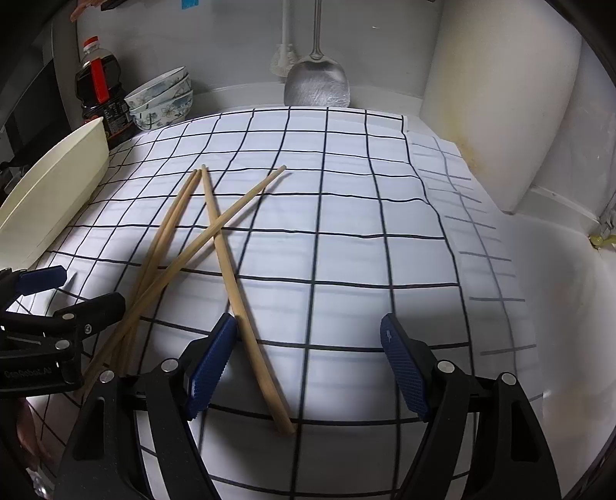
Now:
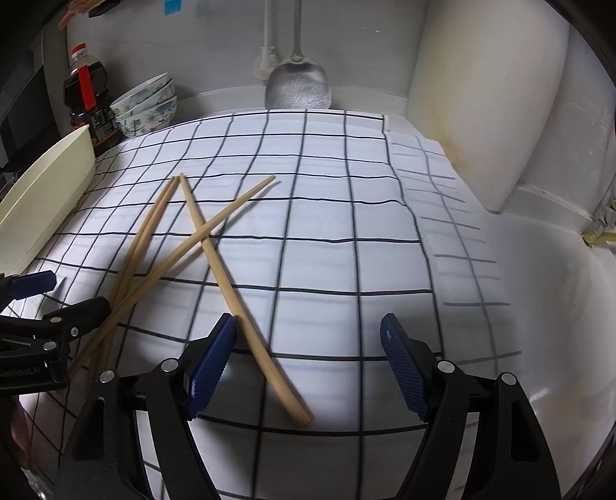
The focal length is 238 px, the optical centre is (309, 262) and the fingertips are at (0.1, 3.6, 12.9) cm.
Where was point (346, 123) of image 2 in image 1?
[367, 122]
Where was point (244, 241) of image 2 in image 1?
[276, 235]
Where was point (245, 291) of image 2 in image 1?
[278, 284]
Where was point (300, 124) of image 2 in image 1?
[322, 121]
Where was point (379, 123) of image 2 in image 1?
[399, 123]
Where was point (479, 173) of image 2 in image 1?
[494, 175]
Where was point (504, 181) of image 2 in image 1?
[518, 183]
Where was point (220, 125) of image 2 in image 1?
[241, 120]
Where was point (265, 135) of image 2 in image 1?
[288, 131]
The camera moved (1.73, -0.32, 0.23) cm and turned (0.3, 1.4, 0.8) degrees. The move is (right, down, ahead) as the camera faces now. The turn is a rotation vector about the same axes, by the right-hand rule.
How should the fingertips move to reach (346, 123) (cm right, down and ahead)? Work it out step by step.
Match in image 1: (367, 122)
Lens distortion: too large to triangulate
Estimated depth ≈ 24.5 cm
Right of the camera ≈ 4.4 cm
Down from the camera ≈ -16.5 cm
From the fingertips = (right, down, depth) - fingertips = (4.4, -16.5, 24.5) - (0.1, 3.6, 12.9) = (4.3, -20.1, 11.6) cm
Between the fingers? no
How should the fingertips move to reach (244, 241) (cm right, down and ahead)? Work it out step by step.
Match in image 1: (276, 235)
Lens distortion: small
Corrected for the turn = (276, 235) rotated by (-0.3, -1.4, -0.8) degrees = (270, 237)
Parallax in x = 270 - 244 = 26 px
Pixels from centre = 270 - 309 = -39 px
Depth = (focal length · move right - pixels from centre · move ahead) / parallax = (238 · 1.73 - (-39) · 0.23) / 26 = (411.74 - (-8.97)) / 26 = 420.71 / 26 = 16.2 cm
Right of the camera ≈ -4.6 cm
Down from the camera ≈ -1.4 cm
From the fingertips = (right, down, depth) - fingertips = (-4.6, -1.4, 16.2) - (0.1, 3.6, 12.9) = (-4.7, -5.0, 3.3) cm
Between the fingers? no
